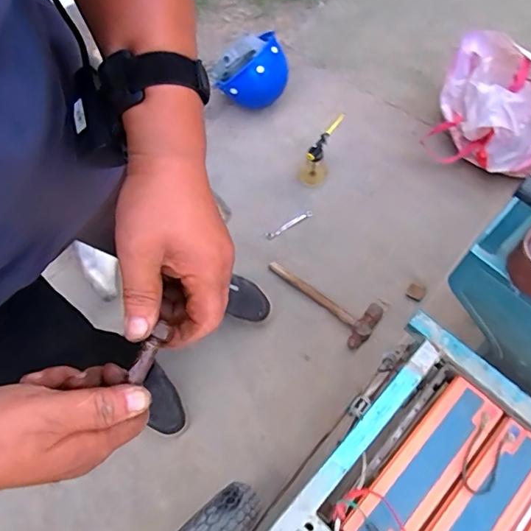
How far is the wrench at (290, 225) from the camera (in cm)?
127.8
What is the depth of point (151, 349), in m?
0.306
